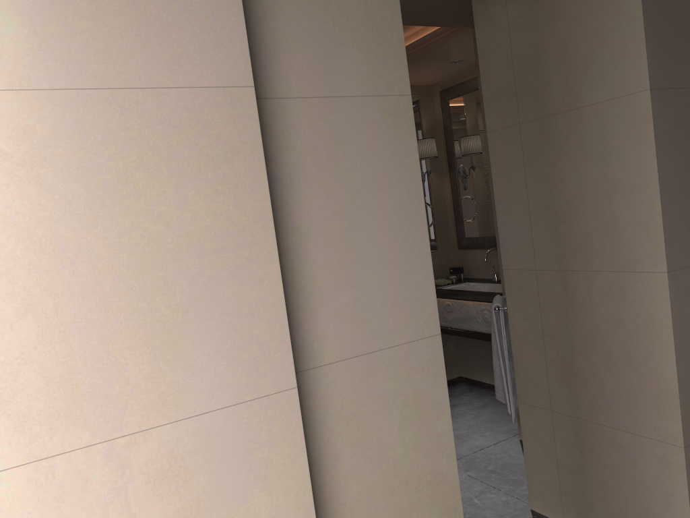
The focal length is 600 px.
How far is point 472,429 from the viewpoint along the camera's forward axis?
394cm

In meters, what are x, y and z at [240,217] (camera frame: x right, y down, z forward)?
(-0.21, -0.08, 1.21)

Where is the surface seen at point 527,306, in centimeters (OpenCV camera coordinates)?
(82, 21, 268)

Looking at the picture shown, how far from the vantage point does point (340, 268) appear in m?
1.45

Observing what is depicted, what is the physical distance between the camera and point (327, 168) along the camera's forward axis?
1434 mm

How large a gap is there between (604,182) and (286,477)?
5.42 feet

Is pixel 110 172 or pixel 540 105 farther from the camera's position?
pixel 540 105

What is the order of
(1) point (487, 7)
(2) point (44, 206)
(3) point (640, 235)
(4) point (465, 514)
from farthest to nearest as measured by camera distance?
(4) point (465, 514)
(1) point (487, 7)
(3) point (640, 235)
(2) point (44, 206)

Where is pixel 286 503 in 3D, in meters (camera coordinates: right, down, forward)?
(-0.12, 0.52, 1.26)

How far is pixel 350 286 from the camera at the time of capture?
1464mm

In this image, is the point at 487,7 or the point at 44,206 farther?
the point at 487,7

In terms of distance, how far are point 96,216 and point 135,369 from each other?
0.95 ft

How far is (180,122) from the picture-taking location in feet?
3.78

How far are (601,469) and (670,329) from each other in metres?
0.72

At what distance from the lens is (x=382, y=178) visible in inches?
59.4

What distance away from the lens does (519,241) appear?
2.67m

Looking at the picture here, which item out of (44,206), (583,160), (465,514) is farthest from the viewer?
(465,514)

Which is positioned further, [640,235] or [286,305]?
[640,235]

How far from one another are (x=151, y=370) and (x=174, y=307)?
0.13 metres

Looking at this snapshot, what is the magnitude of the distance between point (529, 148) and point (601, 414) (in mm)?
1134

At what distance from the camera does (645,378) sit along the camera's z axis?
222 centimetres

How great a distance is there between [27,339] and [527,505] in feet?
8.48

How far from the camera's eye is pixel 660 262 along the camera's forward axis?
2.10 meters
